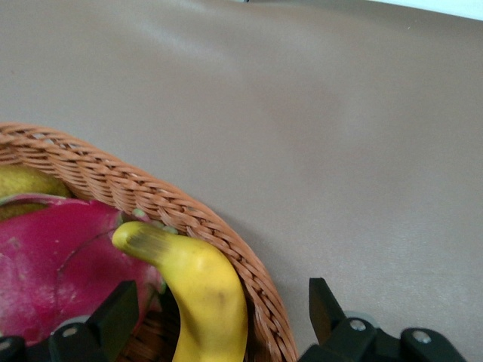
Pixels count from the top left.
Quick one: depth of the dragon fruit located at <53, 264>? Report lengths in cm. No need to be exact.
=> 15 cm
Quick one: depth of the yellow banana located at <201, 294>? Report lengths in cm. No need to be exact.
=> 16 cm
In the wrist cam view, is the dragon fruit located at <53, 264> up or down from where the gripper points, and by how much? Report lengths in cm. No need to be exact.
=> 2 cm up
Tell me the sideways offset of the dragon fruit located at <53, 264> relative to the end effector. Report lengths in cm. No need to be exact.
=> 9 cm left
